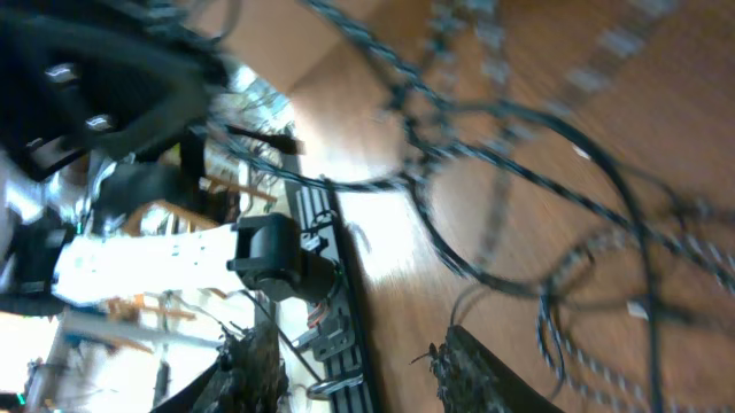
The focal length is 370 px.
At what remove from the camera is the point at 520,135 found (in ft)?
1.480

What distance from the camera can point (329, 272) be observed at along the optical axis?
48.7cm

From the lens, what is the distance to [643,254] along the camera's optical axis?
1.067 feet

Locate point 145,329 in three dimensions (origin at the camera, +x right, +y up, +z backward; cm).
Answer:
(-84.1, -47.7, -142.1)

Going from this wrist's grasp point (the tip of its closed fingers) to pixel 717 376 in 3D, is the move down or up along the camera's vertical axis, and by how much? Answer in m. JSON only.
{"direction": "down", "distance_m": 0.089}

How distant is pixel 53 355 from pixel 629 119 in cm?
160.6

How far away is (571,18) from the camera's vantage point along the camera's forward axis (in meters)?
0.475

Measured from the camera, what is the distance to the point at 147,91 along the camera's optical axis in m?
0.137

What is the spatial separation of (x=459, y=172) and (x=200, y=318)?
1.644 metres

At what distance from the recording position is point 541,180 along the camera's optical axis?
41.1 centimetres

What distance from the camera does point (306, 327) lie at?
50.0cm

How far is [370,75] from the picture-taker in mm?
706

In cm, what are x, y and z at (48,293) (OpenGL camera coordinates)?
(-33.2, -9.2, -38.8)

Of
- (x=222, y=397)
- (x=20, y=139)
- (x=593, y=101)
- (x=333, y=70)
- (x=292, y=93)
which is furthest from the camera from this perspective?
(x=292, y=93)

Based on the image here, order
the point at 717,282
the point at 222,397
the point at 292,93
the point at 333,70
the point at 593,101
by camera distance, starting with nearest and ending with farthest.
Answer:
the point at 222,397
the point at 717,282
the point at 593,101
the point at 333,70
the point at 292,93

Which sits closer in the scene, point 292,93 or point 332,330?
point 332,330

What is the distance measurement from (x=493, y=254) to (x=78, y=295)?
45.2 cm

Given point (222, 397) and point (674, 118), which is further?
point (674, 118)

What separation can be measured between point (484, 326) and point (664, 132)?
25.7 centimetres

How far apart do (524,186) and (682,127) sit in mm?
149

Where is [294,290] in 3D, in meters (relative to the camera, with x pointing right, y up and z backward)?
(-0.080, -0.097, -0.426)

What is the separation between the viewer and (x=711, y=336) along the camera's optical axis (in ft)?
0.914

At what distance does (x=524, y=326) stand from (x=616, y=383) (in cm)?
8.3

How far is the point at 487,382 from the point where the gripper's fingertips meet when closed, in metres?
0.037

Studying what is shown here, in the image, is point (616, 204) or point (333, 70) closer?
point (616, 204)

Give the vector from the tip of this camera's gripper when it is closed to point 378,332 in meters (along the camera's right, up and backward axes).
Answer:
(0.018, -0.122, -0.368)

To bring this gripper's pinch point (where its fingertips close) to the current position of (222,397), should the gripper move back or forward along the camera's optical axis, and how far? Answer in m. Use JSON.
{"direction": "back", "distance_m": 0.035}
